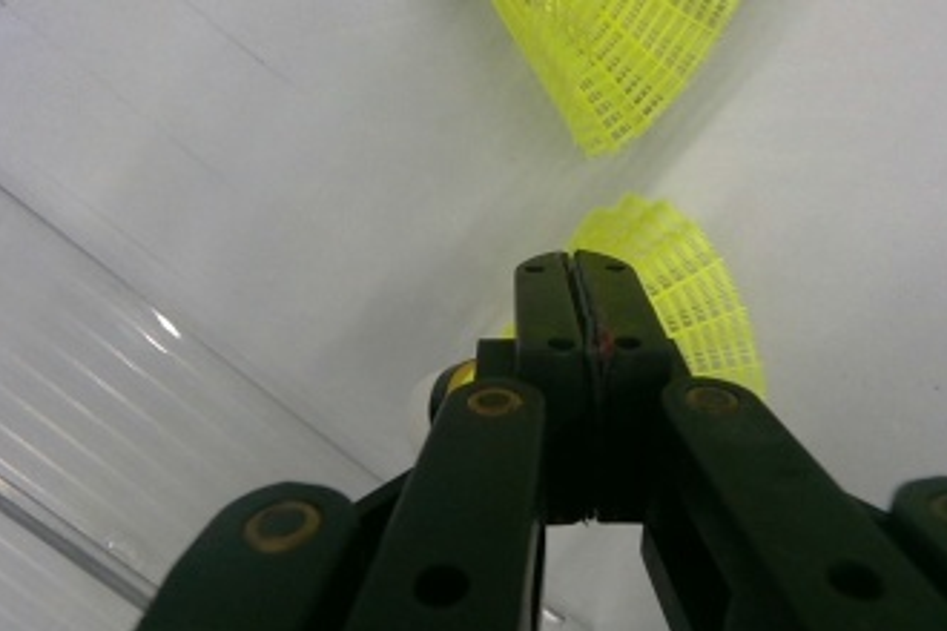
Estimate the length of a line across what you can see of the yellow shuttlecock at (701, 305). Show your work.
True size ≈ 5.5 cm
Edge pixels: (607, 211), (759, 363)
Size in pixels = √((759 - 607)² + (363 - 211)²) = 215 px
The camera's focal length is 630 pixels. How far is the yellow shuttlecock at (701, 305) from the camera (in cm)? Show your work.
Depth = focal length × true size / size in pixels = 630 × 5.5 / 215 = 16.1 cm
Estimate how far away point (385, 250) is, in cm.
16.0
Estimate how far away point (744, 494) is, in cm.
6.4
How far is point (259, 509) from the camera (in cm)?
6.2
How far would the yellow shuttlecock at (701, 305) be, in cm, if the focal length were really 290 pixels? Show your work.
Depth = focal length × true size / size in pixels = 290 × 5.5 / 215 = 7.4 cm
